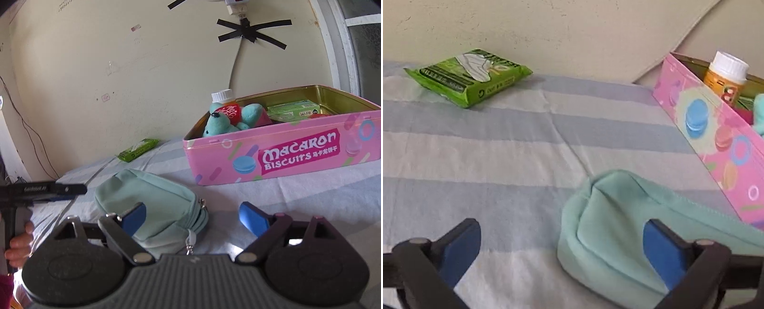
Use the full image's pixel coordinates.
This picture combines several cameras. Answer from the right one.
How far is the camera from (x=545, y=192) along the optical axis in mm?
264

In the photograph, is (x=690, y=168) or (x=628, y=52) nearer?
(x=690, y=168)

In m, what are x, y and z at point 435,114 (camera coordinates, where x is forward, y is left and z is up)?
(0.317, 0.136, 0.040)

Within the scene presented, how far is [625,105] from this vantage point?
1.470 feet

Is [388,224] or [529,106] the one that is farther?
[529,106]

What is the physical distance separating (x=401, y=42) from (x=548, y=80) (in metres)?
0.208

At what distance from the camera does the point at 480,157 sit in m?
0.280

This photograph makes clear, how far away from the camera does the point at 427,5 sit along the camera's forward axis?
1.241 ft

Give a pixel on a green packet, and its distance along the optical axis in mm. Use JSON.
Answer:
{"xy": [468, 75], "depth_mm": 356}

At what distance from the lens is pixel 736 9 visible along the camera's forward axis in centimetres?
50.0

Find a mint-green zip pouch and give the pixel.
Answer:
[615, 231]

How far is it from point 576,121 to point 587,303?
0.723 ft

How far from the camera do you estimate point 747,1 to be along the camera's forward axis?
1.625 ft

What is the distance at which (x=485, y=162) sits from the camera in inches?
10.85

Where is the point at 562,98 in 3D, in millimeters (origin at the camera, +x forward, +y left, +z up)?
(415, 13, 68)

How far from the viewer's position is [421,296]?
6.9 centimetres

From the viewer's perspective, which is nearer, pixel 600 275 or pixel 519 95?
pixel 600 275

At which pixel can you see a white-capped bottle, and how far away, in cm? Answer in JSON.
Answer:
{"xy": [728, 75], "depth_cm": 37.9}

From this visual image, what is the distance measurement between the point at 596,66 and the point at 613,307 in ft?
1.269

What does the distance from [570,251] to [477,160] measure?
0.117m
